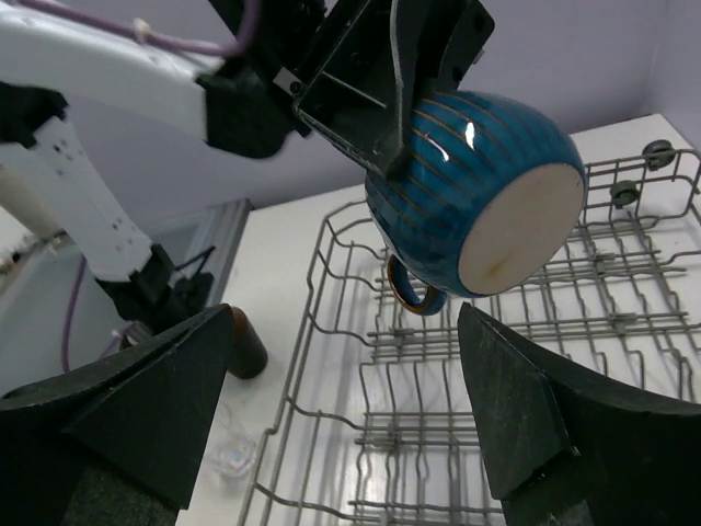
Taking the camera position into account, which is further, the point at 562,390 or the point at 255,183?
the point at 255,183

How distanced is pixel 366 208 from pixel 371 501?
44.1 cm

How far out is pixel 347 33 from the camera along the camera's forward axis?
0.671 feet

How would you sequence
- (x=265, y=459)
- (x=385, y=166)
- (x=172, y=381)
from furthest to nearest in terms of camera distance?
(x=265, y=459) → (x=385, y=166) → (x=172, y=381)

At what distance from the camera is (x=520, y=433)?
0.089m

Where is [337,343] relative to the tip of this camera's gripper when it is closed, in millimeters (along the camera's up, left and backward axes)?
(-86, 21, -394)

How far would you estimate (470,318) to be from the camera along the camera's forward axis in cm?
13.3

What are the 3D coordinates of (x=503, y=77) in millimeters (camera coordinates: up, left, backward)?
(285, -224, -666)

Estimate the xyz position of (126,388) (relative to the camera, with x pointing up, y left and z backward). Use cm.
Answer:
(-2.5, 4.5, -8.3)

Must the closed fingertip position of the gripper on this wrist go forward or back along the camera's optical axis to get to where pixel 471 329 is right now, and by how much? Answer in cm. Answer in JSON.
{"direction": "back", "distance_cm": 1.9}

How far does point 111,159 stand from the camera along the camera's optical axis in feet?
2.605

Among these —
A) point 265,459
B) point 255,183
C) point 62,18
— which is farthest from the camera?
point 255,183

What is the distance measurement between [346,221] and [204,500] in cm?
43.1

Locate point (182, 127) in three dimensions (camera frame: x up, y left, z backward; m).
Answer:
(0.104, 0.138, -0.335)

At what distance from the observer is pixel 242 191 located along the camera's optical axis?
2.750 feet

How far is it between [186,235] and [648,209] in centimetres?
75.6

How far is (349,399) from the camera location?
0.484 m

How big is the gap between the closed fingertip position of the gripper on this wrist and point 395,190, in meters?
0.054

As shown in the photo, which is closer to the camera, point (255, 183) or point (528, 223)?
point (528, 223)

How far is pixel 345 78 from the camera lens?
21.0cm

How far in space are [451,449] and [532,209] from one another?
12.45 inches

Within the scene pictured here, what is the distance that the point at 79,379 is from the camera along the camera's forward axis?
8.3 cm

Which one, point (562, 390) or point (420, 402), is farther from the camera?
point (420, 402)

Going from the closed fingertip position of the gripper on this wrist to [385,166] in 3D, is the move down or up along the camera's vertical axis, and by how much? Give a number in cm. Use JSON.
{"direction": "up", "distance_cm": 5.5}

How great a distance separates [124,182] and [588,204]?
2.656ft

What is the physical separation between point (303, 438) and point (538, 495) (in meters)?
0.425

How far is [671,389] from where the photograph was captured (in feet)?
1.273
